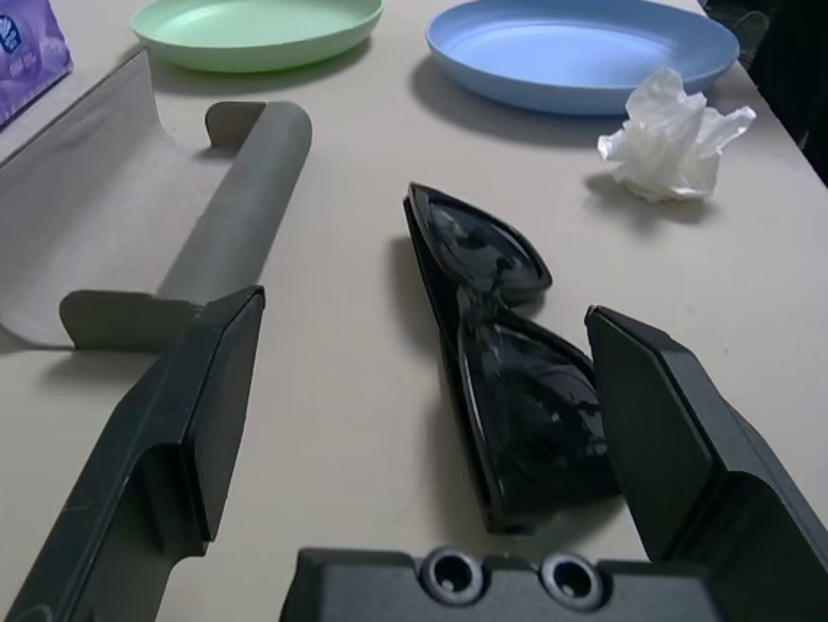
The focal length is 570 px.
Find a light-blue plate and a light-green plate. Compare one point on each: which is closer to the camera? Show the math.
Light-blue plate: pixel (551, 53), depth: about 38.8 cm
Light-green plate: pixel (256, 23), depth: about 44.8 cm
Comparison: 38.8 < 44.8
Closer: light-blue plate
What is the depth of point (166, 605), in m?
0.135
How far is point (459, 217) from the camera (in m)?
0.224
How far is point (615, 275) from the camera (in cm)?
21.9
